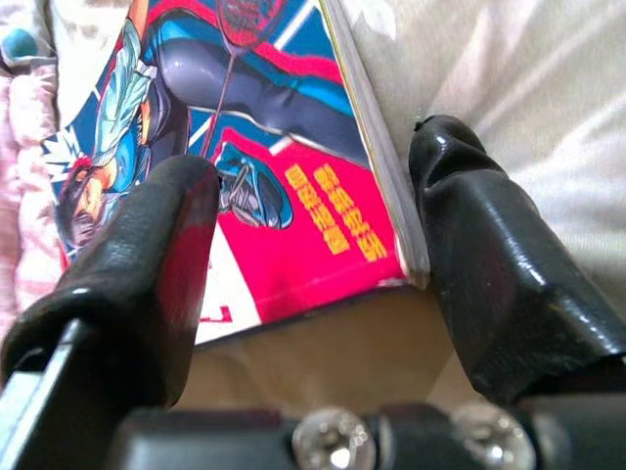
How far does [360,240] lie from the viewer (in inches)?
3.79

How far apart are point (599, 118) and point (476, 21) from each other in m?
0.036

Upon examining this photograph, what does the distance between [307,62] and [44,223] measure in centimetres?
22.2

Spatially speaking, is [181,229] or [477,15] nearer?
[181,229]

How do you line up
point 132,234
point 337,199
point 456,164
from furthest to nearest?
point 337,199, point 456,164, point 132,234

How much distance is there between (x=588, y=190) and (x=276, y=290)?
0.078 metres

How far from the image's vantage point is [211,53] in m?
0.134

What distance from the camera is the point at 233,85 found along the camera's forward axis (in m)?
0.127

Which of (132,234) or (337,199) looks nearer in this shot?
(132,234)

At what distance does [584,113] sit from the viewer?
0.084 meters

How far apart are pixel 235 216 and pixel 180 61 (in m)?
0.069

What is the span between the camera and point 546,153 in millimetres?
89

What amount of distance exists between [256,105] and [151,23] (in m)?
0.079

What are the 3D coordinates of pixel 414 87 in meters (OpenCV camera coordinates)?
(0.029, -0.039, 0.105)

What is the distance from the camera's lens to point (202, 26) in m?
0.138

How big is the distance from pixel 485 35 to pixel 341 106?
0.038 meters

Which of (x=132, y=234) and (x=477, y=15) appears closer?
(x=132, y=234)

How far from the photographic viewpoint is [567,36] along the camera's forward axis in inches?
3.30

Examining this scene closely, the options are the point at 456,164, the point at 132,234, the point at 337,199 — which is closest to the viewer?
the point at 132,234

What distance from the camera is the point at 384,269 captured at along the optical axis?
9.2cm

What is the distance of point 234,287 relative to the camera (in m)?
0.121

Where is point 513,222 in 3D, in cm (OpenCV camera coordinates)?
(3.2, -0.1, 6.1)

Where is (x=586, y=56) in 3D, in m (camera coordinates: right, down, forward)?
(0.060, -0.038, 0.082)
